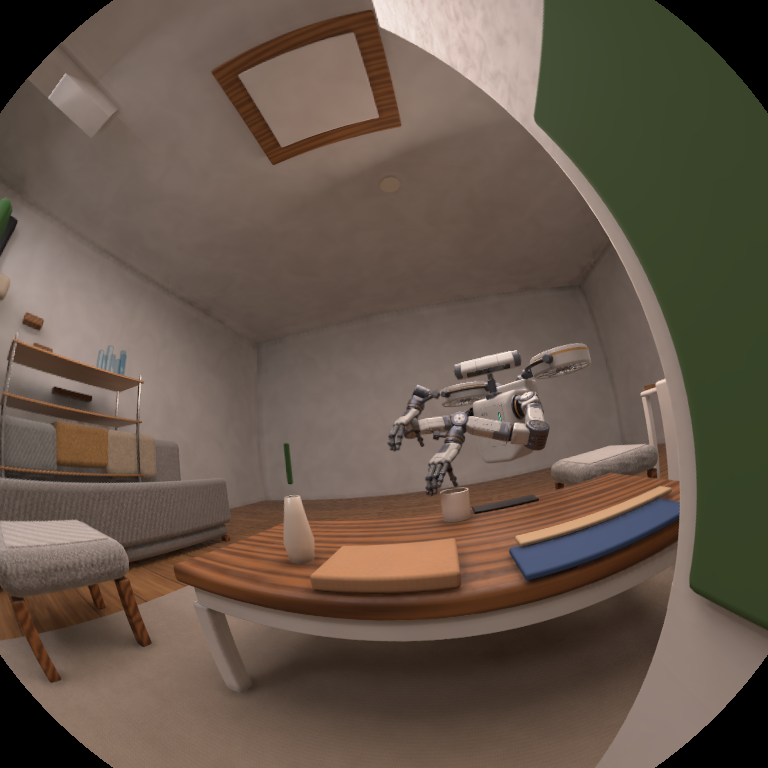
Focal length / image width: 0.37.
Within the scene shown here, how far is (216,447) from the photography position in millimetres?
3542

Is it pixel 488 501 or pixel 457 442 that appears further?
pixel 488 501

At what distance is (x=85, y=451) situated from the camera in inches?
46.91

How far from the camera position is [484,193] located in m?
2.270

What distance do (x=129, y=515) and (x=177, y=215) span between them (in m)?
2.569

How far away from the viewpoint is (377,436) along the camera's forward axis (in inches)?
168.24

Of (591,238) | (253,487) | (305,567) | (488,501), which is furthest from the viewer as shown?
(253,487)

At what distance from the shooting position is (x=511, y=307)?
167.91 inches

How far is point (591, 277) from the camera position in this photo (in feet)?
11.965

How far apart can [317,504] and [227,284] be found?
10.765ft

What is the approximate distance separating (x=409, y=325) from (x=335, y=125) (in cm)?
335.7

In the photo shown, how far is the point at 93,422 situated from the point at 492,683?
10.054ft

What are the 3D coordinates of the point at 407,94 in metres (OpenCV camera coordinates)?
(0.166, -2.047, 1.247)

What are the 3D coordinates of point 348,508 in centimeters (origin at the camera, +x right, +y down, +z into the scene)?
(-44.5, 156.0, 329.9)

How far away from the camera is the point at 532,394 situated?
101.8cm

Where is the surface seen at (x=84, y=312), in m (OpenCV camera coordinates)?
(-3.030, -0.723, 1.637)

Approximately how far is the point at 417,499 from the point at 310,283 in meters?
3.141

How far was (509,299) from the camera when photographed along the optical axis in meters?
4.299

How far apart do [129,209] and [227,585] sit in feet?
10.256

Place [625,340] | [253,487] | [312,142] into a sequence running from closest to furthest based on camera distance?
[312,142], [625,340], [253,487]

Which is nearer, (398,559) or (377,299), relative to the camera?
(398,559)

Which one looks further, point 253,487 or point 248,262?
point 253,487

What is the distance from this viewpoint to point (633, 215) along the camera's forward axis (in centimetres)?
8.8
